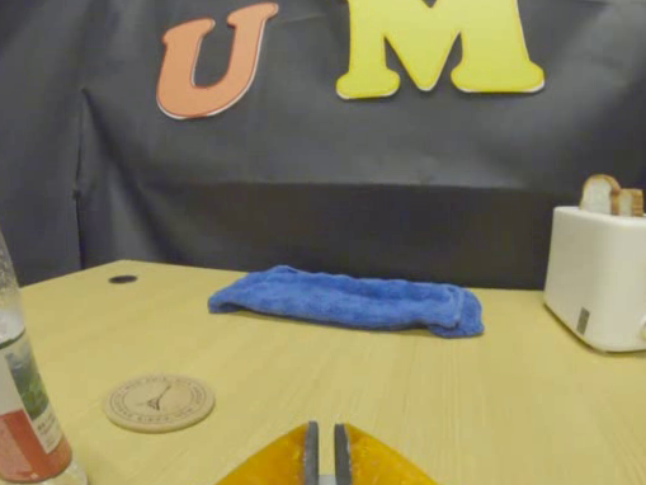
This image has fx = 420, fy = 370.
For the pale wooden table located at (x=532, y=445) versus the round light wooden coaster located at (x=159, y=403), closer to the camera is the pale wooden table.
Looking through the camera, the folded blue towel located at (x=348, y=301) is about 52.3 cm away.
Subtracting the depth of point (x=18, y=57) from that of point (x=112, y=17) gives 13.9 cm.
